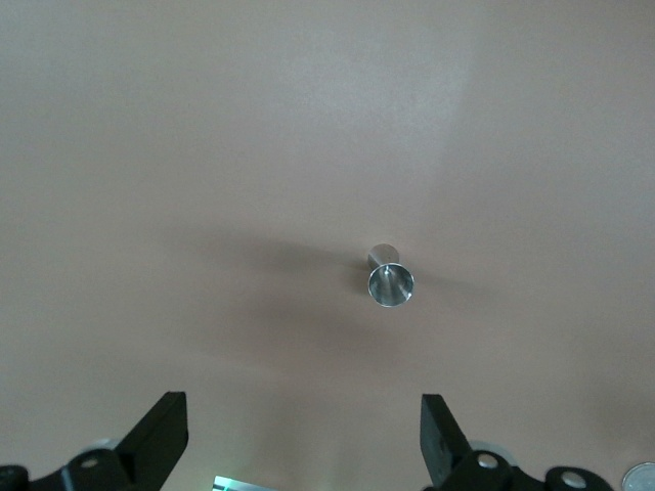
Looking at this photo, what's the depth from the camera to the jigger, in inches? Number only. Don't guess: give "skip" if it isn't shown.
16.6
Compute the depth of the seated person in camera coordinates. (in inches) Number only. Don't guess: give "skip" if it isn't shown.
skip
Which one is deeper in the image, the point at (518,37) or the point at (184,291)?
point at (184,291)
